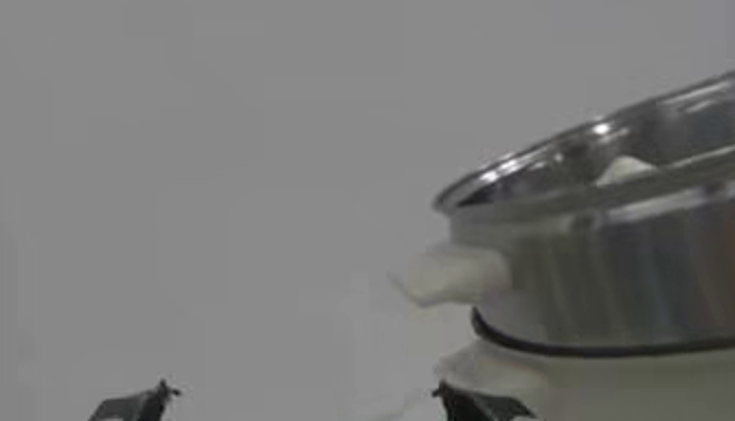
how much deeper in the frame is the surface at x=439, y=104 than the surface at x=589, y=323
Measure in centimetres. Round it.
39 cm

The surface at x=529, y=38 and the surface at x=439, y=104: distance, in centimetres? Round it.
11 cm

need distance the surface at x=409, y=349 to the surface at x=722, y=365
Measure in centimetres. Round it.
45 cm

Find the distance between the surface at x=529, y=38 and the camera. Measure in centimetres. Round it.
71 cm

